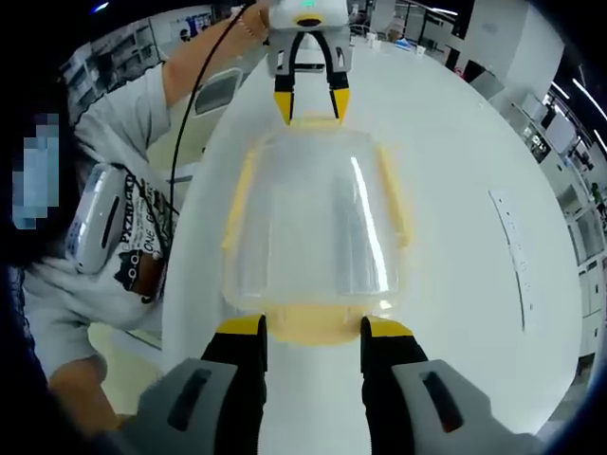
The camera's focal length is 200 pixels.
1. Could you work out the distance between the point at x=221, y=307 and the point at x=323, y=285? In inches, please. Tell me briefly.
4.8 inches or so.
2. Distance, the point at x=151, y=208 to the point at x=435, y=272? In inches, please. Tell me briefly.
That's roughly 17.9 inches.
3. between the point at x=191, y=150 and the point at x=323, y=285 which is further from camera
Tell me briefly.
The point at x=191, y=150 is further away.
